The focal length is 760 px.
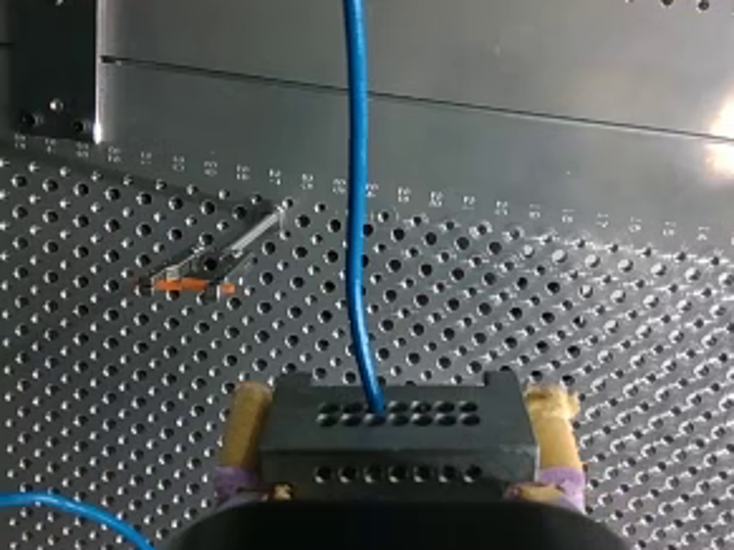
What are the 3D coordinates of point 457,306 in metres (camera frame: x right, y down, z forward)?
(0.058, 0.020, 0.481)

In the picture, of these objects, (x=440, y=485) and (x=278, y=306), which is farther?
(x=278, y=306)

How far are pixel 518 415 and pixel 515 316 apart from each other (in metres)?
0.37

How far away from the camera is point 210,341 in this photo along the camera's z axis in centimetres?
50.2

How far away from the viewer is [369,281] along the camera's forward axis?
18.88 inches

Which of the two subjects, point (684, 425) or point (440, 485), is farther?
point (684, 425)

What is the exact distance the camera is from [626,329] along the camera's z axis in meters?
0.47

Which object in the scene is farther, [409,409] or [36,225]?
[36,225]

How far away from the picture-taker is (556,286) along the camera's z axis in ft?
1.55

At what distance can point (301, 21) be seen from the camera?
443 millimetres

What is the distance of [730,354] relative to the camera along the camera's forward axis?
1.529 ft

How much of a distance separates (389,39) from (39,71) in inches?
8.23

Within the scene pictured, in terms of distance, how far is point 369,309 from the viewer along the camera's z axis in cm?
48.6

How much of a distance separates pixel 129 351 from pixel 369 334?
0.16m

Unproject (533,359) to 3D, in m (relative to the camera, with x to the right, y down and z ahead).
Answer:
(0.107, 0.054, 0.481)

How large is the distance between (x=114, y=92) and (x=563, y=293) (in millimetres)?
299

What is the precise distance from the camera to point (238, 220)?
18.82 inches
